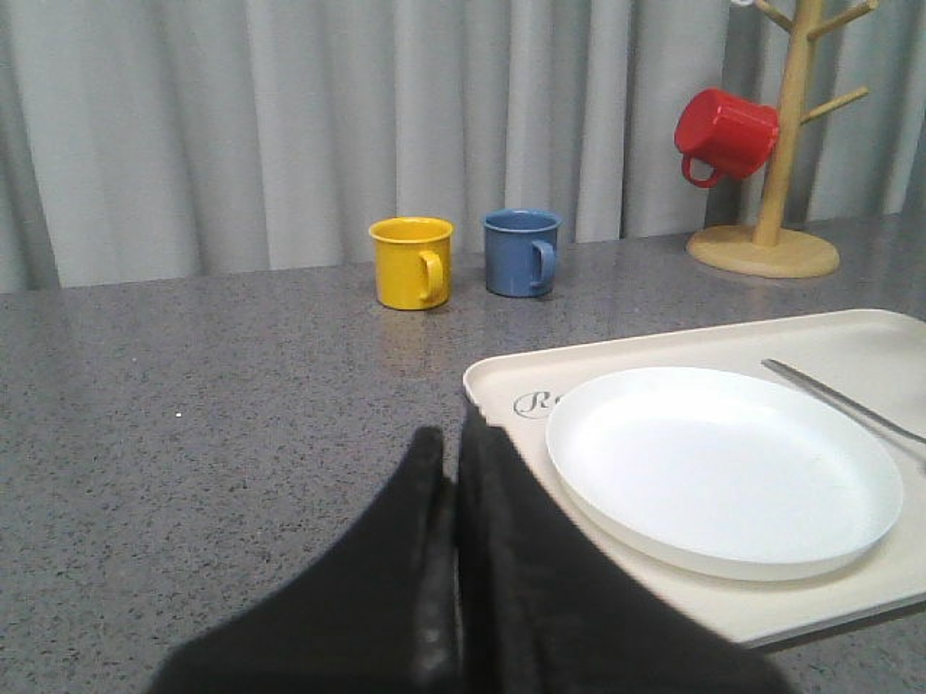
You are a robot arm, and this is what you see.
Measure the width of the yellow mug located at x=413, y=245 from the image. 68 mm
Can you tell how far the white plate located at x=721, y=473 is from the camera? 403 mm
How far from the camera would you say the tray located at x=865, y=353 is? 549 mm
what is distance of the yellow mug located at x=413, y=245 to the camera 617 mm
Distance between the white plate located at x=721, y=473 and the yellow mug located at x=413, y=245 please 323 mm
